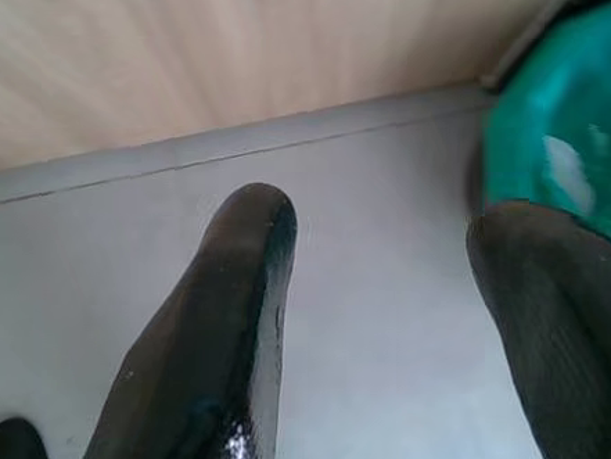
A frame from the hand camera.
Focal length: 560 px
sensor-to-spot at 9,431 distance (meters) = 0.66
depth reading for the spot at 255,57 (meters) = 0.50
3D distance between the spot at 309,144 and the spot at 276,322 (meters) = 0.65
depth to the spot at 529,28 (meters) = 0.56
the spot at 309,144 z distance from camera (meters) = 0.71
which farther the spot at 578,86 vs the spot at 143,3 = spot at 578,86
